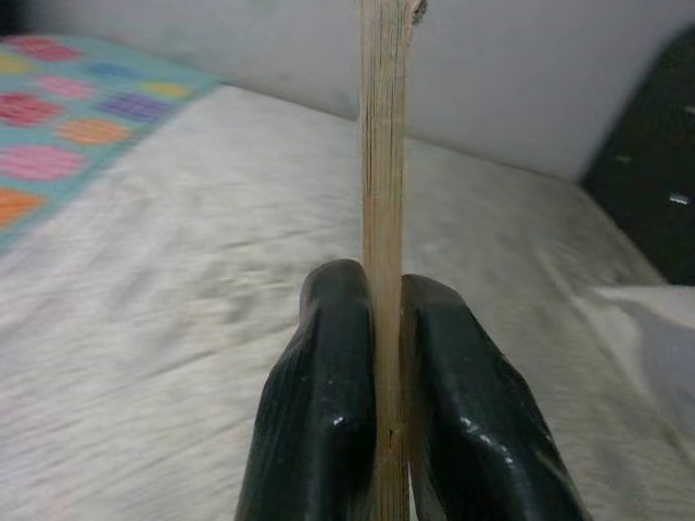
Prompt: Need depth of the thin cover at pixel 382,163 from the camera.
Response: 91mm

Prompt: How do the surface at 153,190 and the surface at 386,139 compare, which is closer to the camera?
Response: The surface at 386,139

Prompt: Depth estimate for the surface at 79,328, please.
Response: 509mm

Prompt: How far does the camera sit from the surface at 248,239?
Response: 733mm

Prompt: For this image, determine the depth of the surface at 672,330.
Response: 677mm

Prompt: Depth check: which is nearer the camera, the surface at 255,198 or the surface at 38,313?
Response: The surface at 38,313

